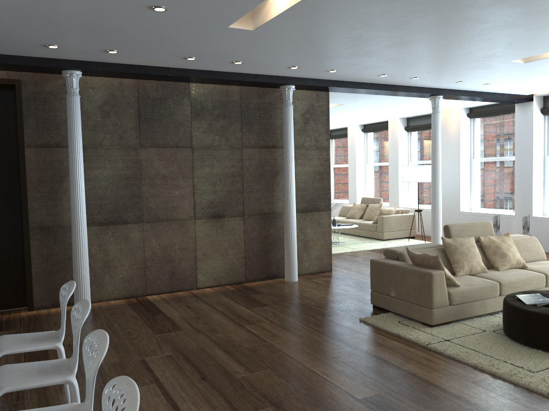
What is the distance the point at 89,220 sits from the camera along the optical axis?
6.42 metres

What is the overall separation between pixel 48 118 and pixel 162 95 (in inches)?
57.8

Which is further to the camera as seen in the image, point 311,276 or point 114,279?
point 311,276

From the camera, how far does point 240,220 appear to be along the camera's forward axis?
7.38 meters

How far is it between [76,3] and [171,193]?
10.7 feet

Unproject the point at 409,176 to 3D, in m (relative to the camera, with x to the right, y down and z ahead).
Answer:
(2.96, -0.63, 10.97)

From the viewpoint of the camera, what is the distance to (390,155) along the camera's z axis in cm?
1333

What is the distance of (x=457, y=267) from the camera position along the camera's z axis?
5.76 meters

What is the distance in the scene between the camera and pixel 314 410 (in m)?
3.41

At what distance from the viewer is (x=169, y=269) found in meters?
6.93

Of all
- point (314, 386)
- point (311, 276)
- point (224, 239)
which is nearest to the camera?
point (314, 386)

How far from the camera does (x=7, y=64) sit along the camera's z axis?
18.3ft

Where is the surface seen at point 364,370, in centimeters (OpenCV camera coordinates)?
(73, 134, 408)

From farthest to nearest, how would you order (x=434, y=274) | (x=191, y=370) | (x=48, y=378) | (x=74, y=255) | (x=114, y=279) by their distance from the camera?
1. (x=114, y=279)
2. (x=74, y=255)
3. (x=434, y=274)
4. (x=191, y=370)
5. (x=48, y=378)

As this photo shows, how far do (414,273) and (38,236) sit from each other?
446 centimetres

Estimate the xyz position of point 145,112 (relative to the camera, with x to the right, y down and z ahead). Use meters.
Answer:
(-1.71, -1.24, 6.68)

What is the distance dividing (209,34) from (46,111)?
2.52m

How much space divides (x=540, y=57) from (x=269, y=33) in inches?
148

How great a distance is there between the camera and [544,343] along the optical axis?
4327 millimetres

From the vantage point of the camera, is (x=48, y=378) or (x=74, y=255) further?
(x=74, y=255)

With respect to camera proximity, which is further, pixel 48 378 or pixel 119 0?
pixel 119 0

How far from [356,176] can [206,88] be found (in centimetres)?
842

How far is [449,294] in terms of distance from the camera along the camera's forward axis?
5.16 metres
